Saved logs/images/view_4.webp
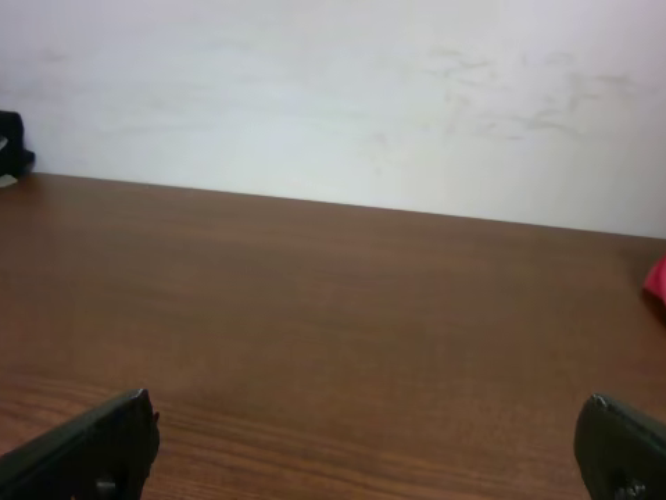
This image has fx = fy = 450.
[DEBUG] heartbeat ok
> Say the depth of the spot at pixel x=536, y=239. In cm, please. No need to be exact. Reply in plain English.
The depth of the spot at pixel x=536, y=239 is 56 cm.
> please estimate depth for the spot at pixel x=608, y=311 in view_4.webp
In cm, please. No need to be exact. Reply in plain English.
The camera depth at the spot at pixel x=608, y=311 in view_4.webp is 43 cm.
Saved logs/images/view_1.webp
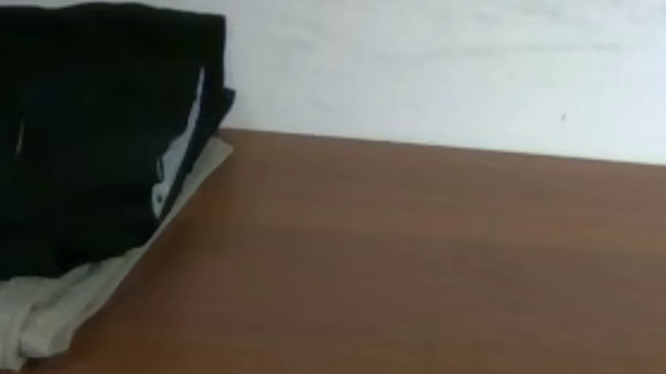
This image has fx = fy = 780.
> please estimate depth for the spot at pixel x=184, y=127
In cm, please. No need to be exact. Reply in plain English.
The spot at pixel x=184, y=127 appears at a camera distance of 50 cm.
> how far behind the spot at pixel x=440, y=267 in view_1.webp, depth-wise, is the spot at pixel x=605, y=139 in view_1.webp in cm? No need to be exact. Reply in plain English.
The extra depth of the spot at pixel x=605, y=139 in view_1.webp over the spot at pixel x=440, y=267 in view_1.webp is 15 cm.
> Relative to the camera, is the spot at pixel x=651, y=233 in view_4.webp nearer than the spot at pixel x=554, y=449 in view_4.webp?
No.
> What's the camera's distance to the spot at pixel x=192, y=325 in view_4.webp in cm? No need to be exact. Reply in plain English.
The spot at pixel x=192, y=325 in view_4.webp is at a depth of 41 cm.
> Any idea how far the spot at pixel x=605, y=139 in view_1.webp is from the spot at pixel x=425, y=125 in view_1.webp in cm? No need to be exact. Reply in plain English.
As the crow flies, the spot at pixel x=605, y=139 in view_1.webp to the spot at pixel x=425, y=125 in view_1.webp is 15 cm.
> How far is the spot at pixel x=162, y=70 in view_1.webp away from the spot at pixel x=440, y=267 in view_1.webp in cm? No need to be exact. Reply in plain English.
The distance separating the spot at pixel x=162, y=70 in view_1.webp and the spot at pixel x=440, y=267 in view_1.webp is roughly 24 cm.
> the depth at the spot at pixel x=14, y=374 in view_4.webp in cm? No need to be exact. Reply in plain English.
The distance between the lens and the spot at pixel x=14, y=374 in view_4.webp is 36 cm.
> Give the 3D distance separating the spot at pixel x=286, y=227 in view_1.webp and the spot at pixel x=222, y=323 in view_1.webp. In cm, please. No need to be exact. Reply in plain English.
The spot at pixel x=222, y=323 in view_1.webp lies at a distance from the spot at pixel x=286, y=227 in view_1.webp of about 11 cm.
